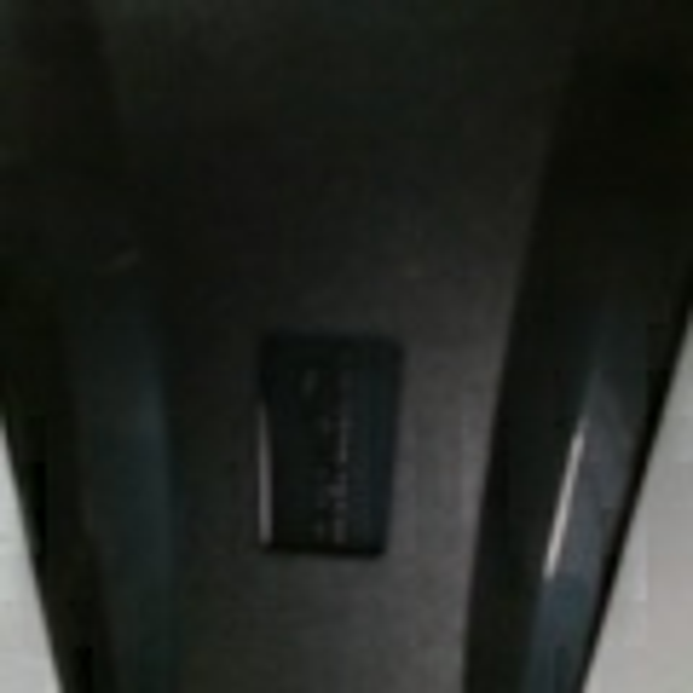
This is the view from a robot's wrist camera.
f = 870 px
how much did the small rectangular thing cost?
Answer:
Can't tell from a photo
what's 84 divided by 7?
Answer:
84 divided by 7 is 12.
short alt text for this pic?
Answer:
Blurry dark rectangular object on a grey surface
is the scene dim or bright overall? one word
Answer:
Dim
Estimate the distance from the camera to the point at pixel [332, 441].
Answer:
6.5cm
